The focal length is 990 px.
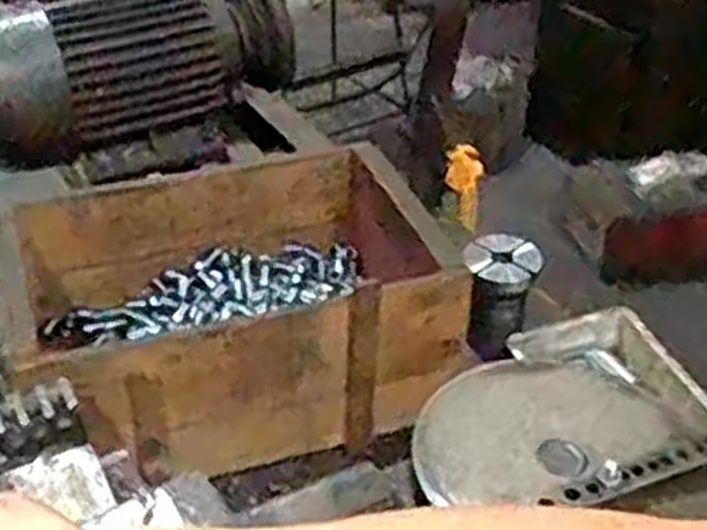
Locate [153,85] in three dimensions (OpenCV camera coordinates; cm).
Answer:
(-21.5, -19.3, 106.1)

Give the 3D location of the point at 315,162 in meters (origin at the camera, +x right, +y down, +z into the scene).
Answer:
(-0.037, -0.099, 0.957)

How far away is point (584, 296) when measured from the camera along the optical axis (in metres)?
2.463

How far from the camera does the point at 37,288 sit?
90.2 cm

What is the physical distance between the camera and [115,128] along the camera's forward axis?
1056mm

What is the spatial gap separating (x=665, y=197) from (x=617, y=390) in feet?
5.805

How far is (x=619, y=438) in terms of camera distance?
2.165 ft

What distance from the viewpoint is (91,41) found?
1.009 metres

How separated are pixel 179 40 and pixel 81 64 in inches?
4.37

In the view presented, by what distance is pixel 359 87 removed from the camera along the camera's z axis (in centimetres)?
286.5

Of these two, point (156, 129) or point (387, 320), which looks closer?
point (387, 320)

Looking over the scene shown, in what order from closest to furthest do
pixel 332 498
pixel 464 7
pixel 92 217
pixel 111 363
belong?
pixel 332 498 → pixel 111 363 → pixel 92 217 → pixel 464 7

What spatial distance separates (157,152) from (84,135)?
0.084m

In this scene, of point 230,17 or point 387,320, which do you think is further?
point 230,17

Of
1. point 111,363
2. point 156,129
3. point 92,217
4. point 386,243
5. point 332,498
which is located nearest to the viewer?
point 332,498

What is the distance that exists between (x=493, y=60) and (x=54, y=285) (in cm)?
196.4

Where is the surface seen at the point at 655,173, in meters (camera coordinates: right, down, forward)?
(0.694, -0.210, 2.316)

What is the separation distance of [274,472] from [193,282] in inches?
7.65

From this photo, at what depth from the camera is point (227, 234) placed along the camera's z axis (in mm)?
939

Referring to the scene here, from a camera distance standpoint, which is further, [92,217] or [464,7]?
[464,7]

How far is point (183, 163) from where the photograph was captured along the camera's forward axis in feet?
3.627

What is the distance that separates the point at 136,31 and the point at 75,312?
0.315 meters

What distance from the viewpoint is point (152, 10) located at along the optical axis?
104.1cm
